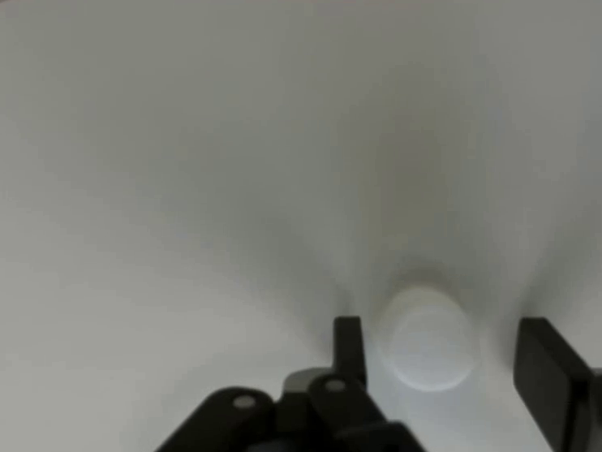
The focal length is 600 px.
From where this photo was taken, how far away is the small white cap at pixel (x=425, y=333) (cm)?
16.1 centimeters.
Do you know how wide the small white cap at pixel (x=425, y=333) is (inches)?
1.2 inches wide.
